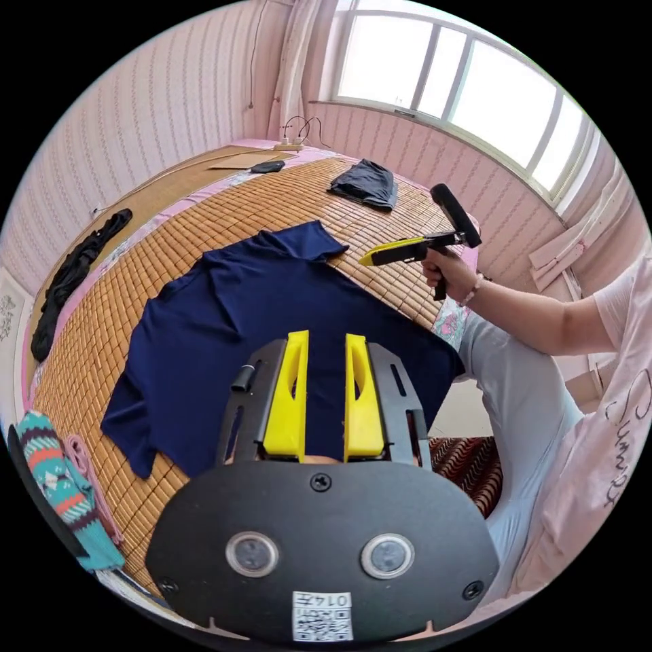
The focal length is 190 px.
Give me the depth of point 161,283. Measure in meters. Maybe 0.348 m.
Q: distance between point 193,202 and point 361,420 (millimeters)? Roughly 877 mm in a straight line.
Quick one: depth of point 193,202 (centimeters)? Roughly 52.0 cm from the viewpoint.
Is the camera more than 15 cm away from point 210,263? Yes.
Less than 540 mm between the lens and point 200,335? Yes.
